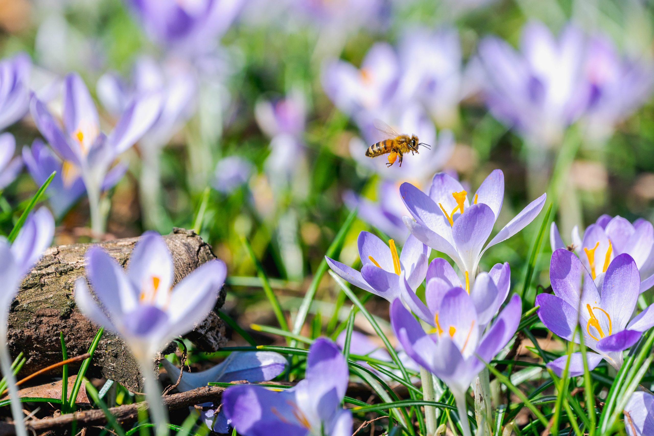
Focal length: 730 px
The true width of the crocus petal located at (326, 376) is 0.4 inches.
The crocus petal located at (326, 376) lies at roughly 7.3 inches from the camera.
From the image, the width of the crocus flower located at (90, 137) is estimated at 1.5 inches.
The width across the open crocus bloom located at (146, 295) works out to 1.4 inches.
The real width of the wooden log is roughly 1.7 inches.
